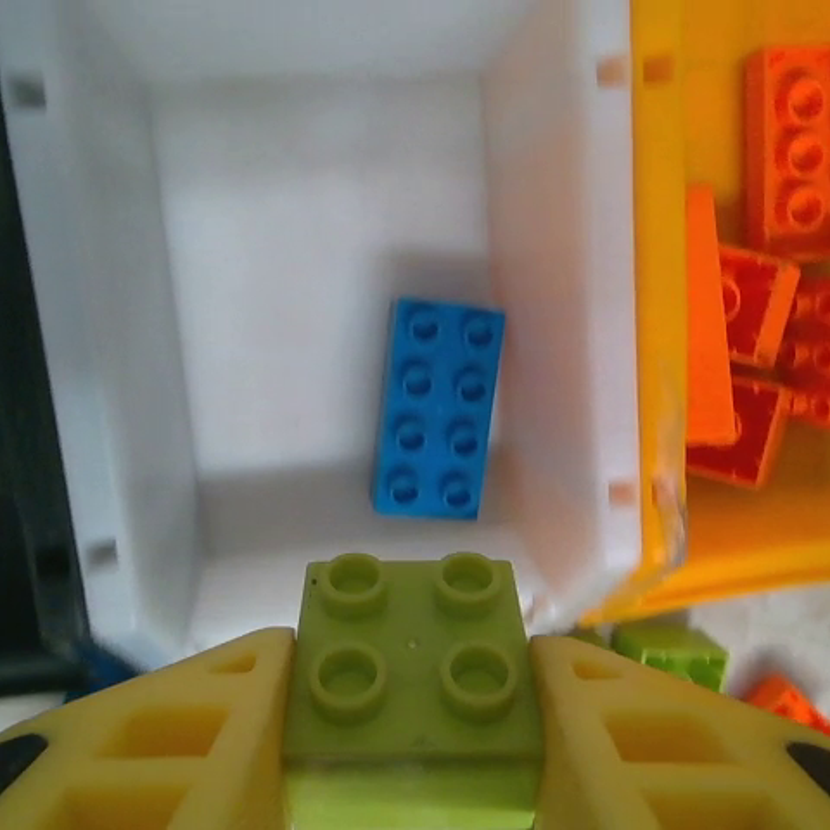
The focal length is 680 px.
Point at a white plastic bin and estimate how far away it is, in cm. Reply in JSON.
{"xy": [246, 172], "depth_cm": 20.0}
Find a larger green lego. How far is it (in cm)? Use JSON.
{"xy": [412, 730], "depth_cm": 7.7}
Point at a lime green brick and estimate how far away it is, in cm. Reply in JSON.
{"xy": [676, 649], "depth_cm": 22.8}
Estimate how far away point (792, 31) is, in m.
0.209
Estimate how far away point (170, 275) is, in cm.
20.0
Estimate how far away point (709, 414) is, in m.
0.169
